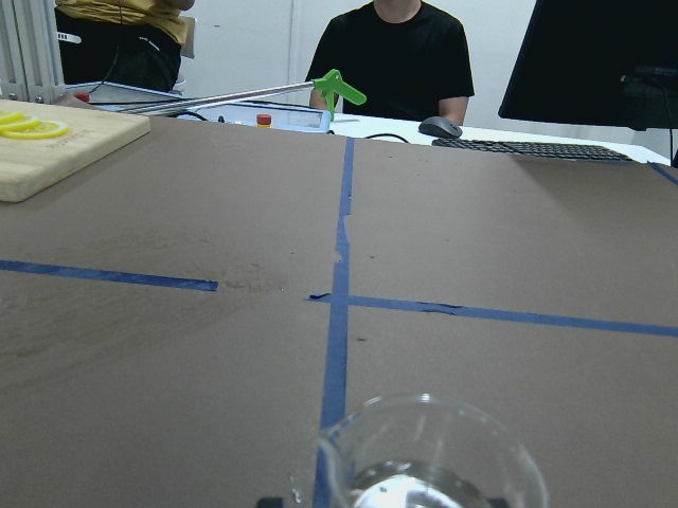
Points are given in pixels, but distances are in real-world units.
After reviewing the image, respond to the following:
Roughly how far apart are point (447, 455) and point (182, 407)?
10.7cm

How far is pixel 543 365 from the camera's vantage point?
0.820 ft

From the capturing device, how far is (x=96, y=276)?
28.0 cm

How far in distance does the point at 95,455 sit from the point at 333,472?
0.280 ft

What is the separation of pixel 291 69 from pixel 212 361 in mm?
2393

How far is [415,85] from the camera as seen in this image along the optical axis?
151.9 cm

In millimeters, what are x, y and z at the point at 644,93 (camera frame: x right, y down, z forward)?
(453, -237, 726)

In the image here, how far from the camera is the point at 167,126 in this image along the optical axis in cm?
59.4

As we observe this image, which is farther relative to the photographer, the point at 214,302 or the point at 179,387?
the point at 214,302

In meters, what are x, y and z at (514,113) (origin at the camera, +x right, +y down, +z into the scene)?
(0.241, -0.193, 0.680)

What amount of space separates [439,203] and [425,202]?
0.55 inches

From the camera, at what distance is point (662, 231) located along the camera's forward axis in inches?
17.57

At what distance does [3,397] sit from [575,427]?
0.783ft

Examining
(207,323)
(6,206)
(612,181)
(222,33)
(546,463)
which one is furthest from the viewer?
(222,33)

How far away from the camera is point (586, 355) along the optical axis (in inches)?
10.33

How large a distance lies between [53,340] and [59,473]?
0.261 ft

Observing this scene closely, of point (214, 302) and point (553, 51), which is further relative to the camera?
point (553, 51)

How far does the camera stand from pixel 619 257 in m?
0.383

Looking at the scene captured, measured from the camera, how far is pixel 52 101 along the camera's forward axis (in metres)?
0.602

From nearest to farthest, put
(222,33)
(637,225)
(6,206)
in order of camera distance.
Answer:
(6,206) < (637,225) < (222,33)

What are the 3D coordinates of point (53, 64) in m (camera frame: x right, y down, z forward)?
(-0.349, -0.230, 0.594)

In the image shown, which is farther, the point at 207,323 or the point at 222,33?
the point at 222,33

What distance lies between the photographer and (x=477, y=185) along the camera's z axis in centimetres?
51.0
